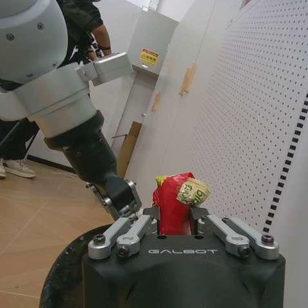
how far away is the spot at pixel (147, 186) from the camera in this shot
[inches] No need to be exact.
about 59 in
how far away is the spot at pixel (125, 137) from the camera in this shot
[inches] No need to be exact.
about 106 in
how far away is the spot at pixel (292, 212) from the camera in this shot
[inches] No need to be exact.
about 17 in
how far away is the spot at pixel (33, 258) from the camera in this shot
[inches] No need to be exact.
about 35 in
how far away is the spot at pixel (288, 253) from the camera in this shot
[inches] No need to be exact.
about 17 in
